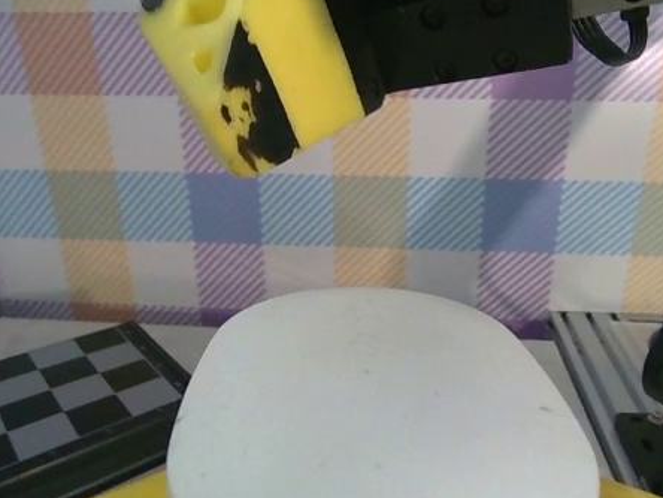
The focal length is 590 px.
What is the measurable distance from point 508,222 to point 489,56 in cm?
55.0

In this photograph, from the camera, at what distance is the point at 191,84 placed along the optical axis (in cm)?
9.9

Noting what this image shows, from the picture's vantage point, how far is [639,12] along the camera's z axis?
5.62 inches

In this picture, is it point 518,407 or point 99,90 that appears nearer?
point 518,407

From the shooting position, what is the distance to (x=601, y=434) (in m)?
0.483

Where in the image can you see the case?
(381,459)

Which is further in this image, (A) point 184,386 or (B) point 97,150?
(B) point 97,150

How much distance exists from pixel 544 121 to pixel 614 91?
0.079m

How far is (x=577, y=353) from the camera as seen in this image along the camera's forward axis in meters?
0.606

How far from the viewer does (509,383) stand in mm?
69

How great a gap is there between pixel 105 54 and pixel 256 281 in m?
0.312

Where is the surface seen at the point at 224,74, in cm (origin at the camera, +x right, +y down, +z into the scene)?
(-1.7, -2.8, 9.6)

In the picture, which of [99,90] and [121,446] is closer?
[121,446]

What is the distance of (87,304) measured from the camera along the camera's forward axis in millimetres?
795

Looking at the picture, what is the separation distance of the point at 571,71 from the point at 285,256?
388 millimetres

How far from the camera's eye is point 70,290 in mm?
791

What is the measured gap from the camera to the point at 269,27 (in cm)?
11.0

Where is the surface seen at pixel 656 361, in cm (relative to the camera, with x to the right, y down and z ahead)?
(21.3, 7.3, 36.7)
